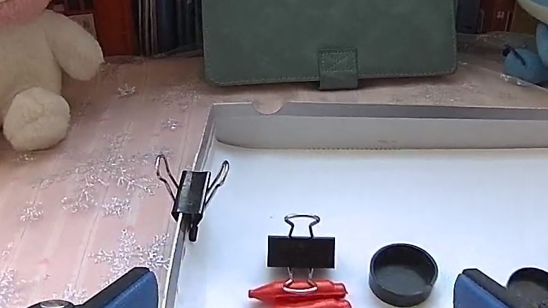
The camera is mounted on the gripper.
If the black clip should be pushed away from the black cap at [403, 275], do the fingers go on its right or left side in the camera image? right
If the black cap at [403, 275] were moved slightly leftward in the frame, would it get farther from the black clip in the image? no
